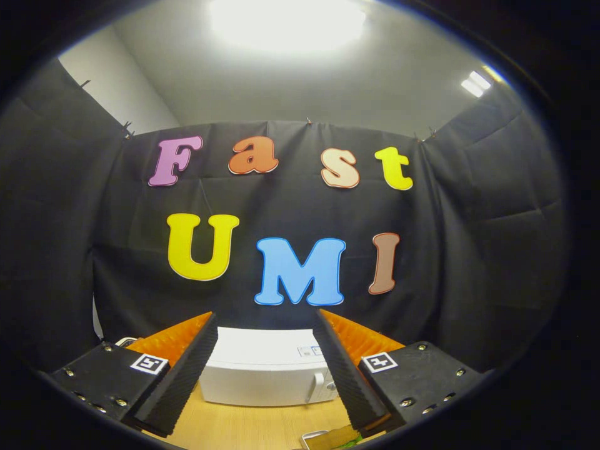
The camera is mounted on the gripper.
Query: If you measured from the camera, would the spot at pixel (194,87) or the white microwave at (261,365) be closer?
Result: Between the spot at pixel (194,87) and the white microwave at (261,365), the lens is nearest to the white microwave at (261,365).
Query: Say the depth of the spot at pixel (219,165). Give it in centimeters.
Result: Seen from the camera, the spot at pixel (219,165) lies at a depth of 85.1cm.
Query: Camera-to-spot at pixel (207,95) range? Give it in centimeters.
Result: Measured from the camera, the spot at pixel (207,95) is 174.2cm away.
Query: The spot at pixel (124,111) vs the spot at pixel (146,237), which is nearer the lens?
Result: Looking at the spot at pixel (124,111) and the spot at pixel (146,237), what sits nearer the lens is the spot at pixel (146,237).
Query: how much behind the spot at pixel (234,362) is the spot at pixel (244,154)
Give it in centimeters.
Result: The distance from the camera to the spot at pixel (244,154) exceeds that to the spot at pixel (234,362) by 48.7cm.
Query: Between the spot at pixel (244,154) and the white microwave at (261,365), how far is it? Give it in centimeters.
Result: Straight-line distance, the white microwave at (261,365) to the spot at pixel (244,154): 94.7cm.
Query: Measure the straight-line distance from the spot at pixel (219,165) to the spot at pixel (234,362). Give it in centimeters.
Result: As the crow flies, the spot at pixel (219,165) to the spot at pixel (234,362) is 88.5cm.
